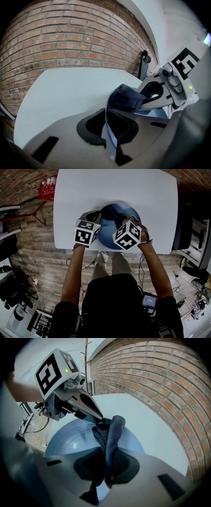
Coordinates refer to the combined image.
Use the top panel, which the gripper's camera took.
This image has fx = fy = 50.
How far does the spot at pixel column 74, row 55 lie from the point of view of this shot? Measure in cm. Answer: ~29.6 centimetres
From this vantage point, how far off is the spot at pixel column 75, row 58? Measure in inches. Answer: ~12.3 inches
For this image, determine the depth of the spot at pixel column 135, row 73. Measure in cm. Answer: ~91.2 centimetres
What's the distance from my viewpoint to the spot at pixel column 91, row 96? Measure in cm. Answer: ~16.9 centimetres
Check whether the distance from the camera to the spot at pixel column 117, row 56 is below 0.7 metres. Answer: yes
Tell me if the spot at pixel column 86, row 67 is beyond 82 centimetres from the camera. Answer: no
